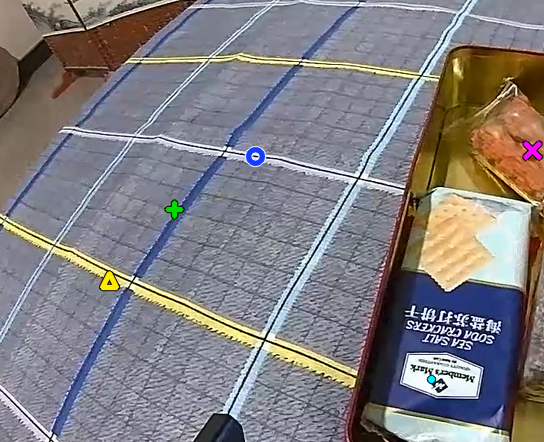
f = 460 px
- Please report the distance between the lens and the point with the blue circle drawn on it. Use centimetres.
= 31.1
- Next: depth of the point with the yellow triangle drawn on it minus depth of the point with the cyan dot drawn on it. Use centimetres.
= 13.4
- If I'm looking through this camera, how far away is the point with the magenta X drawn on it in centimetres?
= 20.7
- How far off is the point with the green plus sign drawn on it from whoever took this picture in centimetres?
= 30.6
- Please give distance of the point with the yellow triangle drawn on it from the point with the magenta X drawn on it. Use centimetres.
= 26.4
